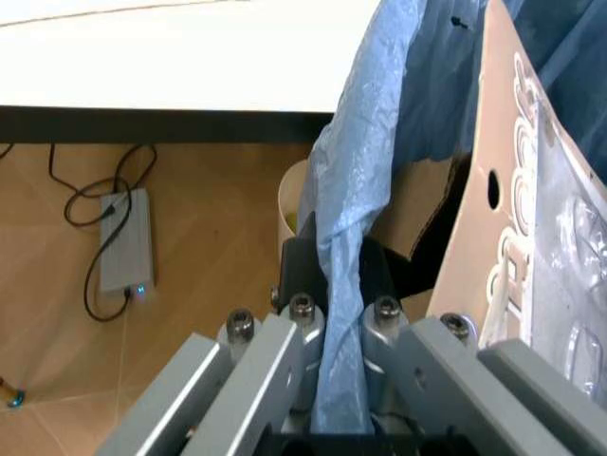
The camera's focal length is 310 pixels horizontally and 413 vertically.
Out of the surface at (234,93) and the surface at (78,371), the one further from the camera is the surface at (78,371).
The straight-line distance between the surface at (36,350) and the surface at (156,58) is 35.0 inches.
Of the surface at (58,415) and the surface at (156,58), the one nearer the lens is the surface at (156,58).
